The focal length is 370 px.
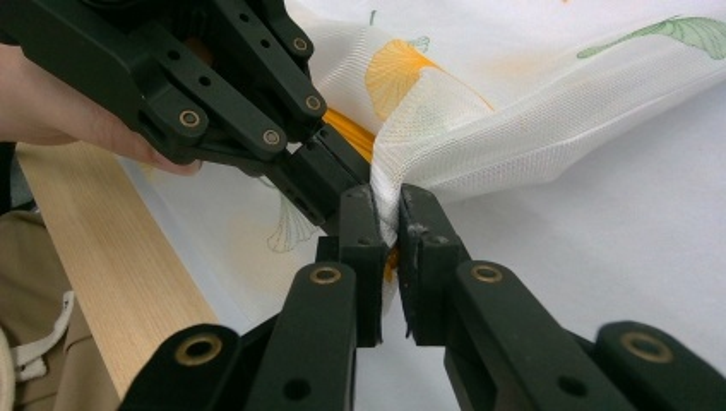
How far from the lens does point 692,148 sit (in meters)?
0.15

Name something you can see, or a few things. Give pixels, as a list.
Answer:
- mesh (389, 192)

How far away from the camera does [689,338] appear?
0.13m

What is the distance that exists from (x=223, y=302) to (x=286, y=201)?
0.06 m

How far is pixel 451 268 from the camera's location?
75 mm

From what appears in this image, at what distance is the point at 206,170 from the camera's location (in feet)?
0.72

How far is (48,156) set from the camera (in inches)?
11.13

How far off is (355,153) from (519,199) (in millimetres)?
90

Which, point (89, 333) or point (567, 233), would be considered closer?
point (567, 233)

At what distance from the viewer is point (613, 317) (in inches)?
5.39

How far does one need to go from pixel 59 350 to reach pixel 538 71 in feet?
1.05

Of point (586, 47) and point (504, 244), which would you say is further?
point (586, 47)

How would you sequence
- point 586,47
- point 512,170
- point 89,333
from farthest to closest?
point 89,333
point 586,47
point 512,170

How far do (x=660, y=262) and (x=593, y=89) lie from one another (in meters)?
0.07

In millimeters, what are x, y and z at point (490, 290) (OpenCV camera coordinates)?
(22, 15, 64)

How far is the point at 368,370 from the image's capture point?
0.15 m

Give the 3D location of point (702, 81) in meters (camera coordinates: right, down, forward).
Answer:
(0.129, -0.047, 0.140)

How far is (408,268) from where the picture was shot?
0.08 metres
